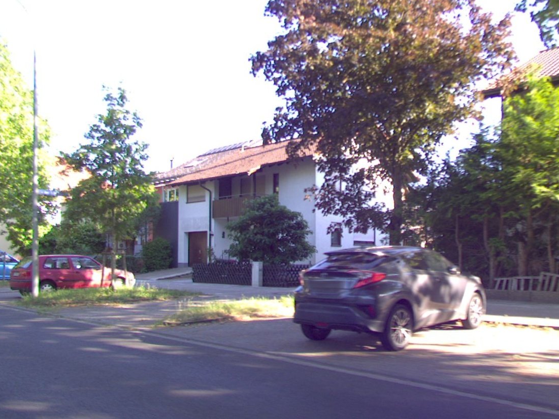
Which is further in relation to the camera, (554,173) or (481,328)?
(554,173)

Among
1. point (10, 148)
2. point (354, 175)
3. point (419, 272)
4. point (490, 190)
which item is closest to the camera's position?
point (419, 272)

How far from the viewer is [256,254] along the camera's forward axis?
2199 cm

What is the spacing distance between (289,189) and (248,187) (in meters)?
3.39

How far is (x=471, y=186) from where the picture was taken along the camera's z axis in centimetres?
1365

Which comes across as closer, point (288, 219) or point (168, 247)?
point (288, 219)

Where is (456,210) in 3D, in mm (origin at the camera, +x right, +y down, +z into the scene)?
(5325, 5, 14786)

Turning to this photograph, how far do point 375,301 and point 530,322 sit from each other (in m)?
4.09

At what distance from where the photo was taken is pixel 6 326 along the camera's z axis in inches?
441

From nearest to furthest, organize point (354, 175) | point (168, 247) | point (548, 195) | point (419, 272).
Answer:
point (419, 272) < point (548, 195) < point (354, 175) < point (168, 247)

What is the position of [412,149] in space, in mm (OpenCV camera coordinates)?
(4389, -1915, 16476)

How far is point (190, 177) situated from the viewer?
3207cm

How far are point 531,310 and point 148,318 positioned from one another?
887 cm

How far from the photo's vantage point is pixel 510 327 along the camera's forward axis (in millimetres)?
8896

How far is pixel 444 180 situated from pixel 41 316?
1166 centimetres

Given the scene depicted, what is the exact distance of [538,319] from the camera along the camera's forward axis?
9.38 meters

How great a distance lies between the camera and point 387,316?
6.81m

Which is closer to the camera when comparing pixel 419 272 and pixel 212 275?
pixel 419 272

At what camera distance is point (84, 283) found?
18231mm

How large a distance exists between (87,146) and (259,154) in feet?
52.6

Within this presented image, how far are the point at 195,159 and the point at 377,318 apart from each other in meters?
37.2

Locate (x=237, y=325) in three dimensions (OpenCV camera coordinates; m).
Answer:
(-0.83, 2.29, 10.28)

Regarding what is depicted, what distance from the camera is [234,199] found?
30.5 metres
